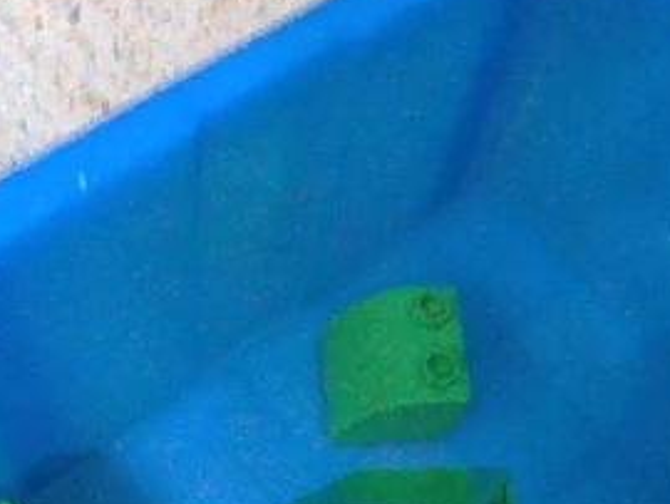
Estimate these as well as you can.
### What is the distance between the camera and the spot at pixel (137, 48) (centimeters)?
The spot at pixel (137, 48) sits about 31.6 centimeters away.

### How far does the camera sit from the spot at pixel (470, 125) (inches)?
Maybe 10.1 inches.

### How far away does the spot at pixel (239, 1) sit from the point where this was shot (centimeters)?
Close to 33.2 centimeters.

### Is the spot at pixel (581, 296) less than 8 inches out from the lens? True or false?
False.

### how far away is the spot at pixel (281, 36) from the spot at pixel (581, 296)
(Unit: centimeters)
Approximately 14.2 centimeters.

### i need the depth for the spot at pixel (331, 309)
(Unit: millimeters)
275 millimeters or so.

